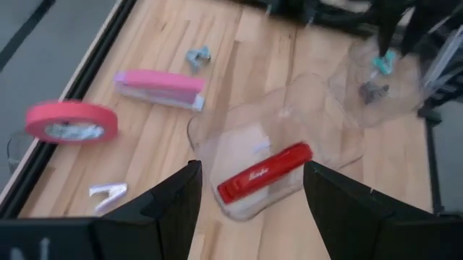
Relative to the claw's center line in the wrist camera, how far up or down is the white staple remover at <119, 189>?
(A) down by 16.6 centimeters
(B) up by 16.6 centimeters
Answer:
(A) down by 16.6 centimeters
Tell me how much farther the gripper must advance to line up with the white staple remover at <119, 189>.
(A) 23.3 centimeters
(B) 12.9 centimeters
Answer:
(A) 23.3 centimeters
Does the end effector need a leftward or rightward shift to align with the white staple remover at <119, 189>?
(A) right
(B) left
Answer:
(B) left
